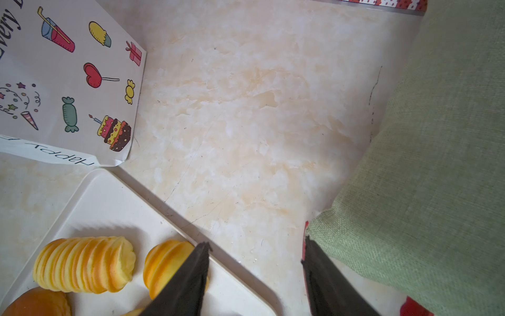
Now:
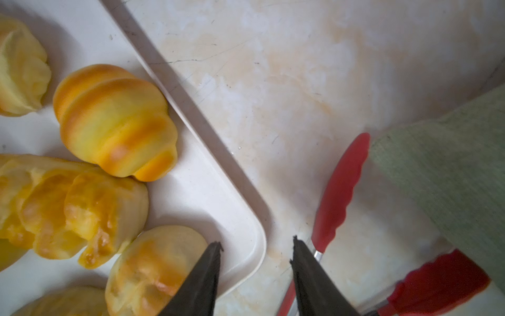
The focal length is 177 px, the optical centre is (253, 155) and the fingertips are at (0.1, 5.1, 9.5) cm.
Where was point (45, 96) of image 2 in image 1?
[133, 270]
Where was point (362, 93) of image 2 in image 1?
[300, 193]
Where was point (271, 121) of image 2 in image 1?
[256, 232]
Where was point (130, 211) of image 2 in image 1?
out of view
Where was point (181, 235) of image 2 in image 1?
out of view
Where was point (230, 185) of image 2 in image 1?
[244, 287]
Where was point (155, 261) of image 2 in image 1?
out of view
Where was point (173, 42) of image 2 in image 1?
[191, 211]
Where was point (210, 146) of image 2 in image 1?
[226, 263]
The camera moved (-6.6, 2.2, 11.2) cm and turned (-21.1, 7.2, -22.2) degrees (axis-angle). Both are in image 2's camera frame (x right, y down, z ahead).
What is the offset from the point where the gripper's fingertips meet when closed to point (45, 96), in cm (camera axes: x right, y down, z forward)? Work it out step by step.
In image 1: (133, 270)
Lens distortion: small, but non-square pixels can throw off triangulation
Estimated depth ~ 15.1 cm
Right of the camera ~ -17.9 cm
Down from the camera ~ -4.7 cm
Offset = (right, down, depth) - fingertips = (-17.9, -4.7, 15.1) - (0.1, 5.1, 9.5) = (-18.0, -9.8, 5.6) cm
Is that point where the fingertips would close? no
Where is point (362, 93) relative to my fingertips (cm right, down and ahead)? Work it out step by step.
In image 1: (300, 193)
Lens distortion: small
With the camera's turn undone = (300, 193) rotated by (21.1, -7.2, 22.2) degrees = (272, 139)
Parallax in x = 272 - 362 = -90 px
Pixels from centre = 272 - 253 = 19 px
Depth = (focal length * move right - pixels from centre * move ahead) / parallax = (177 * (-6.6) - 19 * 11.2) / (-90) = (-1168.2 - 212.8) / (-90) = -1381 / (-90) = 15.3 cm
Right of the camera ~ 9.4 cm
Down from the camera ~ -5.0 cm
Offset = (right, down, depth) - fingertips = (9.4, -5.0, 15.3) - (0.1, 5.1, 9.5) = (9.3, -10.1, 5.8) cm
Is that point where the fingertips would close? no
